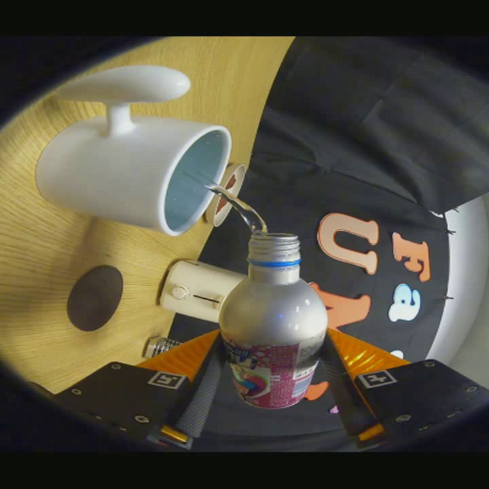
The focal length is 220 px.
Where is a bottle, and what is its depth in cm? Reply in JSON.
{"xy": [274, 311], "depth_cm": 10.6}
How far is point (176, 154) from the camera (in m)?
0.079
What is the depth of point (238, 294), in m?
0.118
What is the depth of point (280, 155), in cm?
95.0
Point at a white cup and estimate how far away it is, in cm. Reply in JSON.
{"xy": [117, 164], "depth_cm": 7.3}
